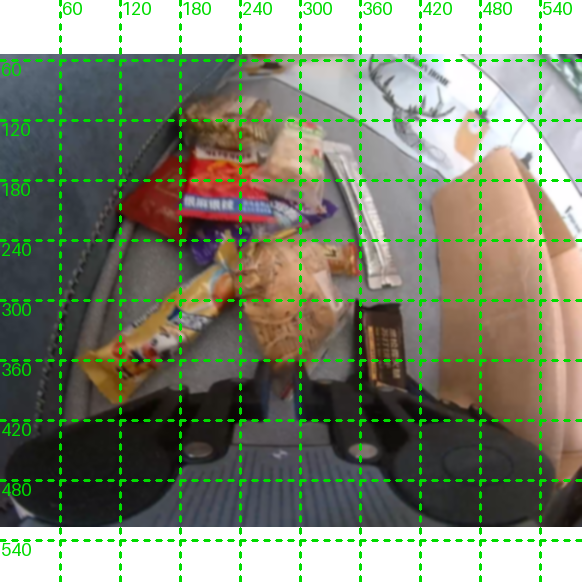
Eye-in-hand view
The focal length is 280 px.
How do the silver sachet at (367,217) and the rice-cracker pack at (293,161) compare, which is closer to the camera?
the rice-cracker pack
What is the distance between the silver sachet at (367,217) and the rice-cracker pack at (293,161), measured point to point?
9.7 centimetres
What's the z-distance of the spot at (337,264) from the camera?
21.5 centimetres
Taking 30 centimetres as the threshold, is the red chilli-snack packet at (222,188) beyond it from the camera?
nope
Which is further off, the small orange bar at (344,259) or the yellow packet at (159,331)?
the small orange bar
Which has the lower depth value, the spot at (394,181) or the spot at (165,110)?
the spot at (165,110)
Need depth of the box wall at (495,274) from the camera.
20.7 centimetres
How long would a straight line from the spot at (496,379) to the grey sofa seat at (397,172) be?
25.7 centimetres
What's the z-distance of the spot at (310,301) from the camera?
16.2 centimetres
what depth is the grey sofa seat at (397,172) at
30.8 centimetres
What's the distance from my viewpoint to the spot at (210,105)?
20.1 centimetres
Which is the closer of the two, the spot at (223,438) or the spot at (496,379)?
the spot at (223,438)
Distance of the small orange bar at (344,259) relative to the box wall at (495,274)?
14.6 centimetres
